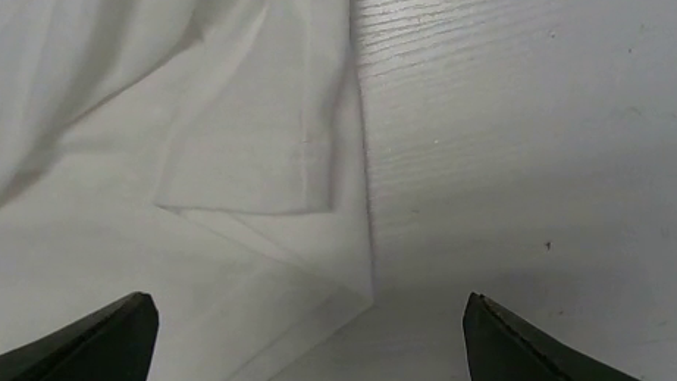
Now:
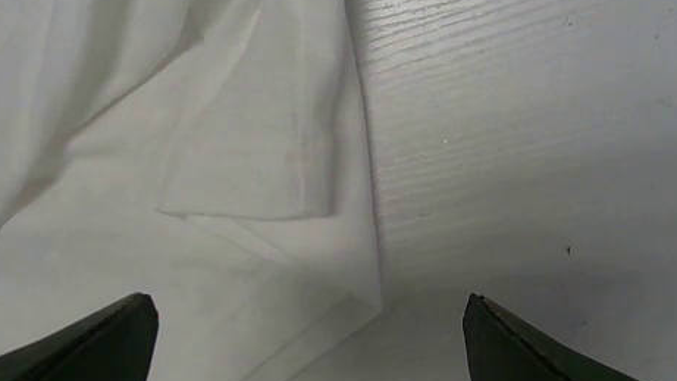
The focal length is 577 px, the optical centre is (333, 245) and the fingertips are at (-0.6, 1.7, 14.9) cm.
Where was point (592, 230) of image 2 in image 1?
[570, 226]
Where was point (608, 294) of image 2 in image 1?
[584, 287]
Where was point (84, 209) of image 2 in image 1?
[74, 203]
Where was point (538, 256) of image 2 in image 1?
[519, 251]
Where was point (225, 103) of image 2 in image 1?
[228, 100]
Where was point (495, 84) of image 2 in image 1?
[484, 90]
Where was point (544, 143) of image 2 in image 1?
[527, 145]
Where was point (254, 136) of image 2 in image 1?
[257, 133]
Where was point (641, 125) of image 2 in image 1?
[614, 131]
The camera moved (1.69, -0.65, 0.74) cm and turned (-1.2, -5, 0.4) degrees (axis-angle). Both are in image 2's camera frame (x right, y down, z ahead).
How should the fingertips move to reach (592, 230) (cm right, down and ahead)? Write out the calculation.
In image 1: (570, 226)
Lens distortion: small
Without the rotation = (570, 226) rotated by (1.2, 5, -0.4) degrees = (631, 211)
Parallax in x = 631 − 592 = 39 px
Pixels from centre = 631 − 333 = 298 px
Depth = (focal length × move right − pixels from centre × move ahead) ÷ parallax = (577 × 1.69 − 298 × 0.74) ÷ 39 = (975.13 − 220.52) ÷ 39 = 754.61 ÷ 39 = 19.3 cm
Right of the camera = (x − centre x) × depth ÷ focal length = (592 − 333) × 19.3 ÷ 577 = 8.7 cm
Down from the camera = (y − centre y) × depth ÷ focal length = (230 − 245) × 19.3 ÷ 577 = -0.5 cm
Offset = (right, down, depth) − fingertips = (8.7, -0.5, 19.3) − (-0.6, 1.7, 14.9) = (9.3, -2.2, 4.4) cm
Between the fingers? no
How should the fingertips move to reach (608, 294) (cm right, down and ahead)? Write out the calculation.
In image 1: (584, 287)
Lens distortion: small
Without the rotation = (584, 287) rotated by (1.2, 5, -0.4) degrees = (646, 274)
Parallax in x = 646 − 608 = 38 px
Pixels from centre = 646 − 333 = 313 px
Depth = (focal length × move right − pixels from centre × move ahead) ÷ parallax = (577 × 1.69 − 313 × 0.74) ÷ 38 = (975.13 − 231.62) ÷ 38 = 743.51 ÷ 38 = 19.6 cm
Right of the camera = (x − centre x) × depth ÷ focal length = (608 − 333) × 19.6 ÷ 577 = 9.3 cm
Down from the camera = (y − centre y) × depth ÷ focal length = (294 − 245) × 19.6 ÷ 577 = 1.7 cm
Offset = (right, down, depth) − fingertips = (9.3, 1.7, 19.6) − (-0.6, 1.7, 14.9) = (9.9, 0.0, 4.7) cm
Between the fingers? no
